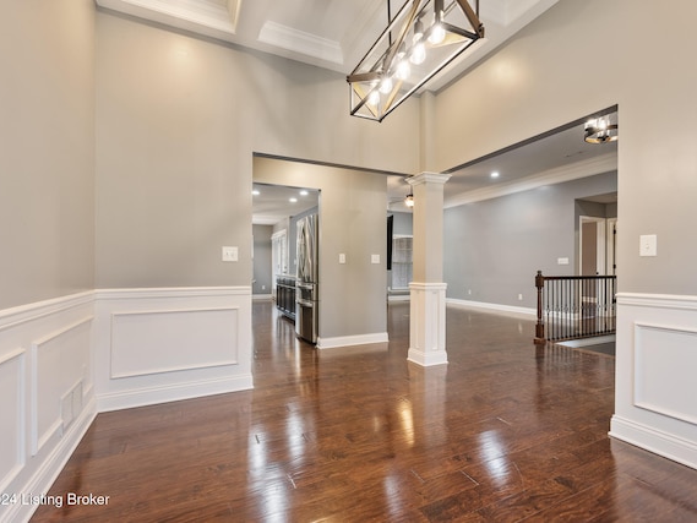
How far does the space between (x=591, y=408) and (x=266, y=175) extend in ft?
13.8

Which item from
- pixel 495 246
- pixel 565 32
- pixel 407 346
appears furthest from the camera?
pixel 495 246

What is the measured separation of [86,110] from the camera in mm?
2411

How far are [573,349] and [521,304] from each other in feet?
10.8

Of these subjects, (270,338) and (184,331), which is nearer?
(184,331)

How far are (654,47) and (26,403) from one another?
3.73 meters

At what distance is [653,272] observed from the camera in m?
1.92

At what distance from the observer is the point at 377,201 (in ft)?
15.9

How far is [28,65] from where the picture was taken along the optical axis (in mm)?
1590

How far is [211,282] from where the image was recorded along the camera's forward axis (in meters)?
2.95

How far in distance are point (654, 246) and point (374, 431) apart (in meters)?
2.06

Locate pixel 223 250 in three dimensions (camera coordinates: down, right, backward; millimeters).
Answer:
(-96, -1074, -2981)

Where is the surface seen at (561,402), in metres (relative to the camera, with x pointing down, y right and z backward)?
(1.14, 1.73, -2.65)

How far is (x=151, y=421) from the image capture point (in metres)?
2.43

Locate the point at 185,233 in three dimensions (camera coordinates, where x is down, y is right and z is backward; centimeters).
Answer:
(-23, -134, -286)

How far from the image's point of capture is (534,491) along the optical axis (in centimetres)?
158

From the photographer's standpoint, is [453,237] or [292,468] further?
[453,237]

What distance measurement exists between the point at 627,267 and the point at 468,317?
521 centimetres

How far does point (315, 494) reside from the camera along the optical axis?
5.30 ft

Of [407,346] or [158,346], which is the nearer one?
[158,346]

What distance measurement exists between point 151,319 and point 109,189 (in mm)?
1041

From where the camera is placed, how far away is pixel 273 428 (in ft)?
7.52

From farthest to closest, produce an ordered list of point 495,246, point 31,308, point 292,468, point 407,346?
point 495,246
point 407,346
point 292,468
point 31,308
